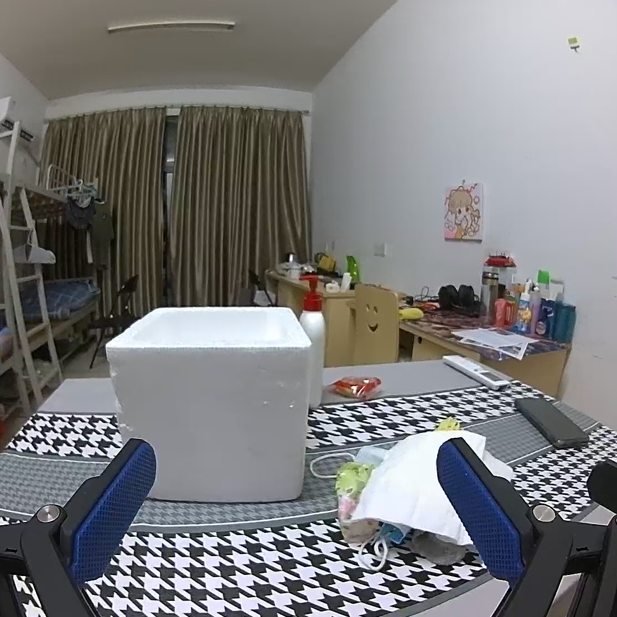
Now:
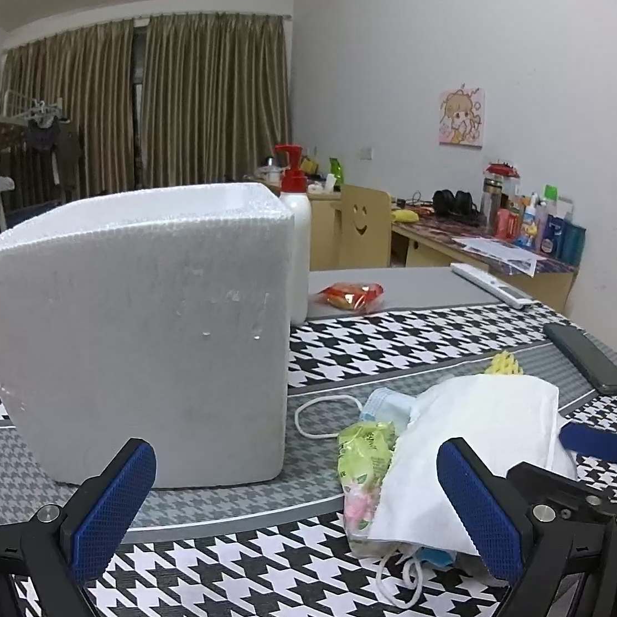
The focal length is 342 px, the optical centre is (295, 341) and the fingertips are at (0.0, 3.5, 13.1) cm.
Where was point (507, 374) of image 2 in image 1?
[448, 431]
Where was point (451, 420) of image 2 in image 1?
[406, 458]
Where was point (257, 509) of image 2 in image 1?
[284, 515]
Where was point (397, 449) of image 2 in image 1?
[372, 475]
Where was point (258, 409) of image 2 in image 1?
[284, 452]
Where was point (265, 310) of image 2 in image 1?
[291, 393]
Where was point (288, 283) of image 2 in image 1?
[307, 380]
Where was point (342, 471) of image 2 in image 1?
[338, 487]
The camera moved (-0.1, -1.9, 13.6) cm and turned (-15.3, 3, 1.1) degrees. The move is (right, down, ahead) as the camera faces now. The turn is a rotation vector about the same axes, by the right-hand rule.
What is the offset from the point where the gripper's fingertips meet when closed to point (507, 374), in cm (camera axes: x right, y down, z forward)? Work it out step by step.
In image 1: (448, 431)
Lens distortion: too large to triangulate
Depth by eye ≈ 18.7 cm
Right of the camera ≈ 13.5 cm
Down from the camera ≈ 2.1 cm
Offset = (right, down, depth) - fingertips = (13.5, 2.1, 18.7) - (0.0, 3.5, 13.1) = (13.5, -1.4, 5.6) cm
Between the fingers? no
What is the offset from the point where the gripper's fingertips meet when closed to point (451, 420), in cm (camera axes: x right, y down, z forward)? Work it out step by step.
In image 1: (406, 458)
Lens distortion: significant, but it mostly cancels in the depth
With the camera's turn undone = (406, 458) rotated by (15.3, -3, -1.1) degrees = (383, 360)
Parallax in x = 383 - 451 = -68 px
Pixels from centre = 383 - 295 = 88 px
Depth = (focal length * move right - pixels from centre * move ahead) / parallax = (342 * (-0.1) - 88 * 13.6) / (-68) = (-34.2 - 1196.8) / (-68) = -1231 / (-68) = 18.1 cm
Right of the camera ≈ 9.1 cm
Down from the camera ≈ 4.6 cm
Offset = (right, down, depth) - fingertips = (9.1, 4.6, 18.1) - (0.0, 3.5, 13.1) = (9.1, 1.1, 5.0) cm
Between the fingers? no
